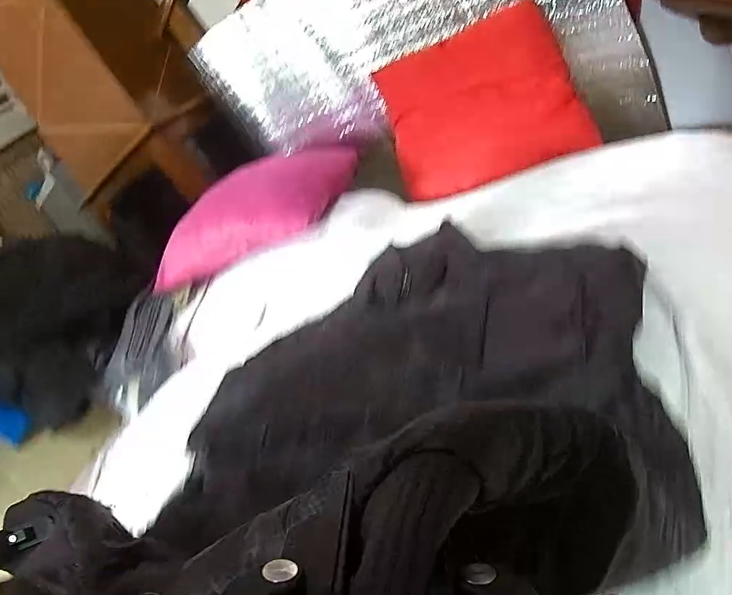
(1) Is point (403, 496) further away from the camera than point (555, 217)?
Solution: no
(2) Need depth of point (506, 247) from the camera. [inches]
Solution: 20.4
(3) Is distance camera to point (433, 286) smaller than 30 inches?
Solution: yes
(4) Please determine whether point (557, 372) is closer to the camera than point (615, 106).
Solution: yes
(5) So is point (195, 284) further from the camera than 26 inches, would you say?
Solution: yes
